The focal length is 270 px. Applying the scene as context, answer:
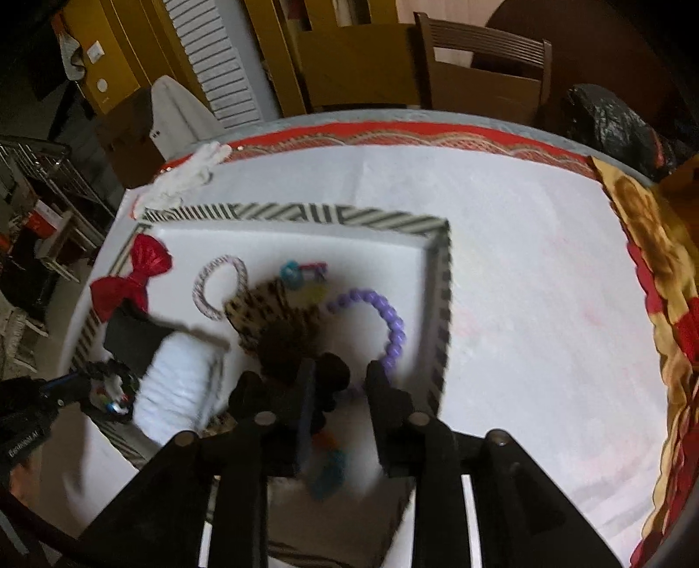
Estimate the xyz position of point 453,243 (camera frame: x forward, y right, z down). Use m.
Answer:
(0.202, 0.095, -0.045)

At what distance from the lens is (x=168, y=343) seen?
0.16 m

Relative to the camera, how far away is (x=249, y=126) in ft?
1.29

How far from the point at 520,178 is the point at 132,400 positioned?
1.507 feet

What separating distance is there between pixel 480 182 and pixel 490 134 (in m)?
0.13

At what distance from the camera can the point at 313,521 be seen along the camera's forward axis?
0.12 metres

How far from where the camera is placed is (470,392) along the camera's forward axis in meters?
0.15

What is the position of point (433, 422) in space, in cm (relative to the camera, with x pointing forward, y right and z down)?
(7.3, 3.0, 3.8)

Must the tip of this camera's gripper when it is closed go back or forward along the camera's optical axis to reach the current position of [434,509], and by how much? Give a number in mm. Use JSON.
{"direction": "back", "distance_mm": 86}

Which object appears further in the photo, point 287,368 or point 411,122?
point 411,122

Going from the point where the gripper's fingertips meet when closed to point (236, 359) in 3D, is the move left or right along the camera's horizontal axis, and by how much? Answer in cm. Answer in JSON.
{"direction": "left", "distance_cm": 7.6}

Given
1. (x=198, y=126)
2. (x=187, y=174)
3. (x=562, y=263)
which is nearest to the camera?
(x=562, y=263)

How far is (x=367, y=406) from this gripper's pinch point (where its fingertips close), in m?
0.04

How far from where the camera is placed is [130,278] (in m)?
0.22

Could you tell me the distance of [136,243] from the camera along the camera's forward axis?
23.6 centimetres

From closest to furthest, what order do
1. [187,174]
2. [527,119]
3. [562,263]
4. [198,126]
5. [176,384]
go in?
[176,384] < [562,263] < [187,174] < [527,119] < [198,126]

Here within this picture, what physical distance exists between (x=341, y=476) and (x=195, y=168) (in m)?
0.43

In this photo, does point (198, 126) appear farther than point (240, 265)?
Yes

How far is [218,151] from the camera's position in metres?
0.34

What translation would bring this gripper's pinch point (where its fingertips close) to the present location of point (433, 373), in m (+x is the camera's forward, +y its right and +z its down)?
(0.007, 0.051, 0.004)

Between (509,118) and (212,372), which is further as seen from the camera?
(509,118)

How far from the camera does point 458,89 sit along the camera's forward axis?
480 mm

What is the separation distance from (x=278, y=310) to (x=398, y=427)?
124 mm

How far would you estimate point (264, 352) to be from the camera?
0.15 metres

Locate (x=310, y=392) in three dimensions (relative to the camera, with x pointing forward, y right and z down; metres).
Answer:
(0.098, -0.010, 0.036)

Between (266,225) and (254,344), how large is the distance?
108mm

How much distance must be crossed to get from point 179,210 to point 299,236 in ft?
0.46
